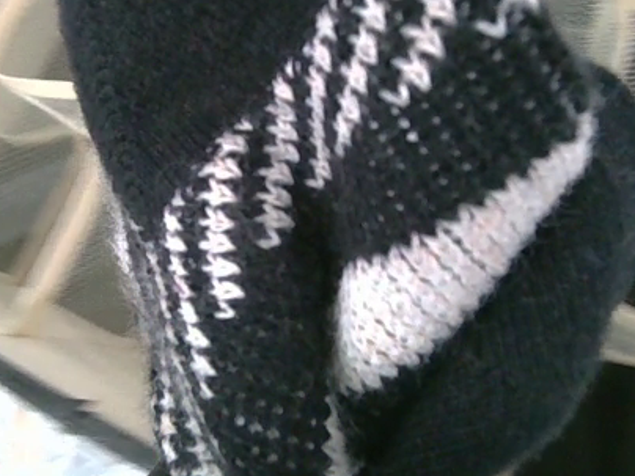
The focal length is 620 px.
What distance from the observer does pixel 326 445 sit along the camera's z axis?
2.32 inches

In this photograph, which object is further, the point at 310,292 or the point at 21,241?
the point at 21,241

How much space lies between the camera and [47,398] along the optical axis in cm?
14.4

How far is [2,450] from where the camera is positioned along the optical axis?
10.32 inches

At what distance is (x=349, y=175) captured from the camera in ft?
0.19

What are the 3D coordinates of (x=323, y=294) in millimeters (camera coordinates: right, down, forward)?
(0, 6, 62)

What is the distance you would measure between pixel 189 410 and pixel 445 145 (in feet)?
0.12

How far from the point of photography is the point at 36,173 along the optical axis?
0.29 m

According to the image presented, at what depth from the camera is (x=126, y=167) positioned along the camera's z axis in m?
0.06

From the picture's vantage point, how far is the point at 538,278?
0.204 ft

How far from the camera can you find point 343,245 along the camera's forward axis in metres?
0.06

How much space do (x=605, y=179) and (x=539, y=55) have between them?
0.02 m

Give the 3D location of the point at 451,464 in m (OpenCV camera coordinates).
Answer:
(0.013, 0.022, 0.063)

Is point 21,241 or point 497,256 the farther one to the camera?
point 21,241

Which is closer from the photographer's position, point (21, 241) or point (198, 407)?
point (198, 407)

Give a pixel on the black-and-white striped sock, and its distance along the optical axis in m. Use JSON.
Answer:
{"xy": [357, 209], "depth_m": 0.058}

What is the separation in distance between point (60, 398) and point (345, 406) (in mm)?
107
